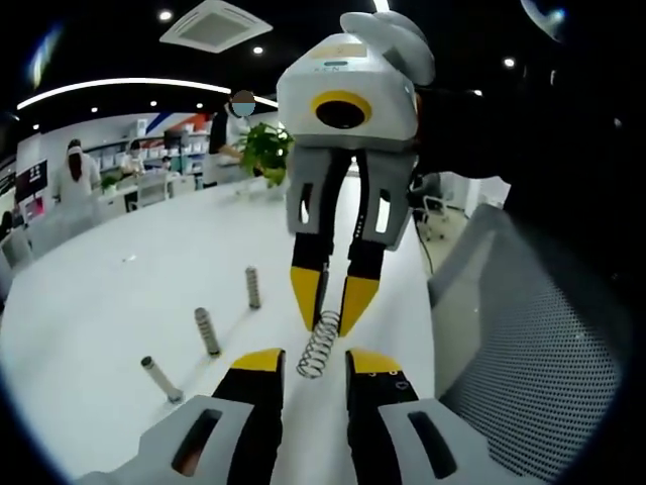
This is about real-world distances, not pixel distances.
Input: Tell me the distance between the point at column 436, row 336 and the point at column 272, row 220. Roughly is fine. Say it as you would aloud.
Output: five hundred six millimetres
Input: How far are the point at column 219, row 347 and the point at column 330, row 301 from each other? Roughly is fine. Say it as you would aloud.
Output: one hundred fifty-five millimetres
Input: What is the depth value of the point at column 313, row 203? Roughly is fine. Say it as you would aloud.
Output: one hundred thirty-six millimetres
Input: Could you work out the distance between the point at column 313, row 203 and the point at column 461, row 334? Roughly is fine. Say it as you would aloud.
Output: two hundred forty-five millimetres
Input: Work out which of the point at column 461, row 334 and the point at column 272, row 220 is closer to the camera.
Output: the point at column 461, row 334
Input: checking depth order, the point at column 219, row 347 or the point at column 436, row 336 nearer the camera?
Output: the point at column 219, row 347
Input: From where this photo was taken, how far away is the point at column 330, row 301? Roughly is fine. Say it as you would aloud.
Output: two hundred eighty-four millimetres
